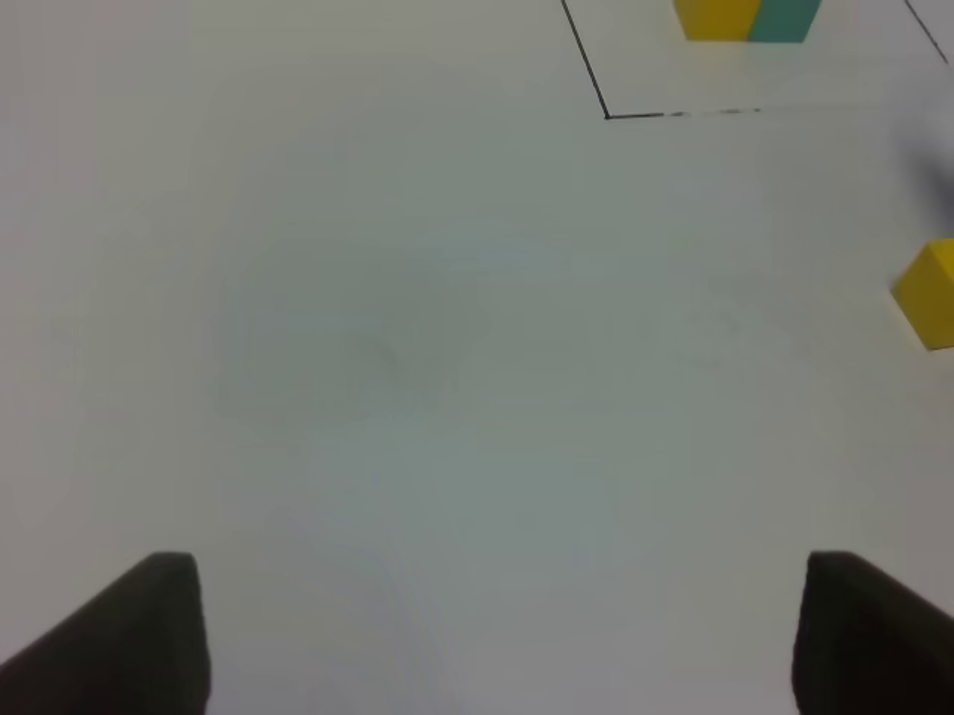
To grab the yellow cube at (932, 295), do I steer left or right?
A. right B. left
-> A
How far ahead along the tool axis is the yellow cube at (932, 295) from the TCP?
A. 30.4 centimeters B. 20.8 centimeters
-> A
